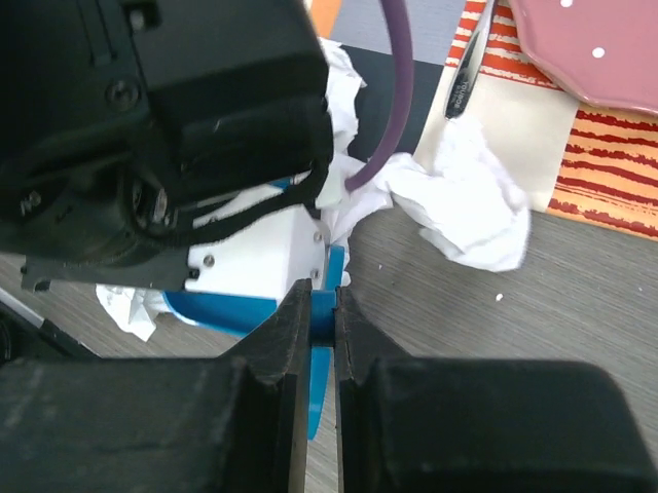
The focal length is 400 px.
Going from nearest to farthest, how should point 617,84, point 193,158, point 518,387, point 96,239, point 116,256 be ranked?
point 518,387
point 193,158
point 96,239
point 116,256
point 617,84

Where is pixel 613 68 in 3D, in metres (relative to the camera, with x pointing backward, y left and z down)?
(-0.249, -0.177, -0.111)

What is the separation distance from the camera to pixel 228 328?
11.05 inches

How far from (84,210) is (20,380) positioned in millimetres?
103

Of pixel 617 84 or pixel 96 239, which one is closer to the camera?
pixel 96 239

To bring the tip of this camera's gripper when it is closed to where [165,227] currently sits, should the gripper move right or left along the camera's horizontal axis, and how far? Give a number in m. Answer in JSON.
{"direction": "left", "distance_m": 0.065}

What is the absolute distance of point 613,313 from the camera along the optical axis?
246 millimetres

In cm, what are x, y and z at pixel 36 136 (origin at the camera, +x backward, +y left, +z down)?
(-8.7, 6.4, -2.4)

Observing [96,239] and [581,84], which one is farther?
[581,84]

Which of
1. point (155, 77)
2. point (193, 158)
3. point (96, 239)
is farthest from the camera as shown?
point (96, 239)

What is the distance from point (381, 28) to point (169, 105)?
25.1 centimetres

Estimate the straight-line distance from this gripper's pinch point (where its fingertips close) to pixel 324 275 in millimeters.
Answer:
75

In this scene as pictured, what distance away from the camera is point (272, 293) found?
7.72 inches

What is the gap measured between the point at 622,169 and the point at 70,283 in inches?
16.66

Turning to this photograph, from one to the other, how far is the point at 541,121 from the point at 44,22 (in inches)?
10.62

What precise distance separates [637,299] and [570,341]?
0.047 metres

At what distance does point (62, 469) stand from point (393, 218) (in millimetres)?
265

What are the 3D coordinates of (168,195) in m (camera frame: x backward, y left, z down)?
(-0.120, 0.048, -0.015)

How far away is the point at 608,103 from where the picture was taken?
0.797 ft

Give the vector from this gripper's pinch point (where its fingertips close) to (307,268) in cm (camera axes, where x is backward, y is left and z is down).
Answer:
(-6.0, 0.9, -0.6)

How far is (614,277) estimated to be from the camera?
248 mm

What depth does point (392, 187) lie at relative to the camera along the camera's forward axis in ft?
0.858

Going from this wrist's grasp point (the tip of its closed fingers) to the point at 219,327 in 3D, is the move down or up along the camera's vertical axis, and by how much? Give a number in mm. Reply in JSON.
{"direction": "down", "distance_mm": 39}

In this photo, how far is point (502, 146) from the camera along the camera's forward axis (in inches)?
10.55

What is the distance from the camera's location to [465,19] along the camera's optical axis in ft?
0.926

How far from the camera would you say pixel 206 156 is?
0.115m

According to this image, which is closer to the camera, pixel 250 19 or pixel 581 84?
pixel 250 19
